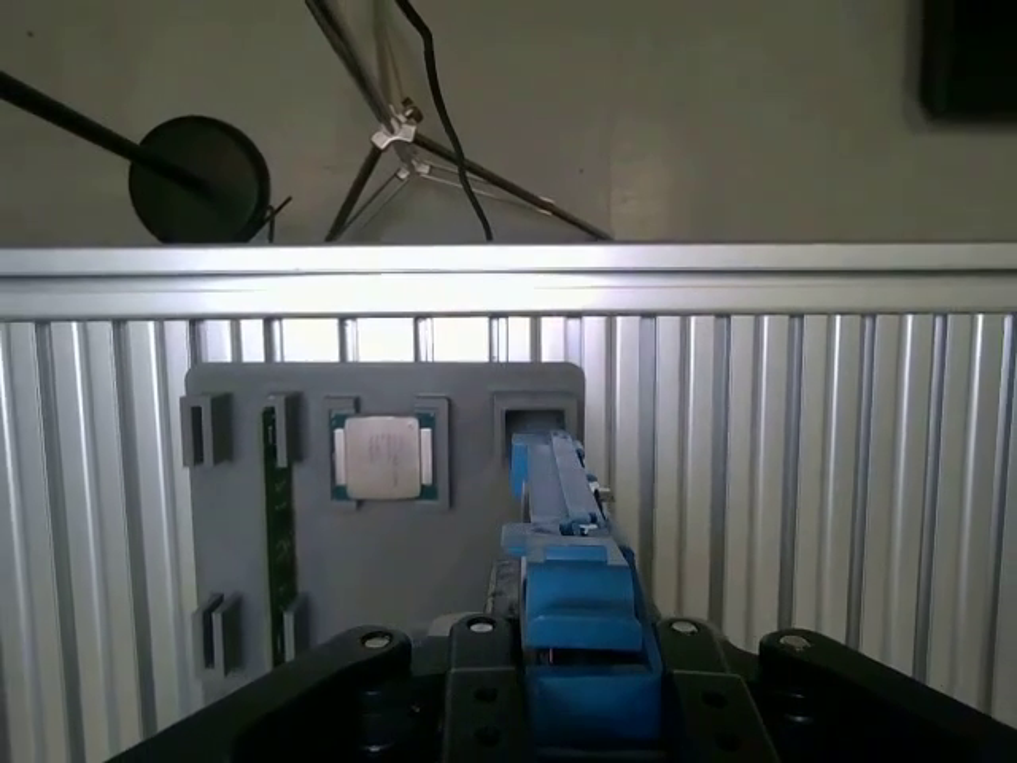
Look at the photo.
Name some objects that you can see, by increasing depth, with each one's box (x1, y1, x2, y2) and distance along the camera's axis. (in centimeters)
green RAM module: [262, 407, 297, 666], 31.3 cm
gray plastic board: [180, 362, 585, 699], 32.2 cm
metal tripod stand: [305, 0, 610, 243], 75.2 cm
round black stand base: [129, 116, 270, 245], 107.6 cm

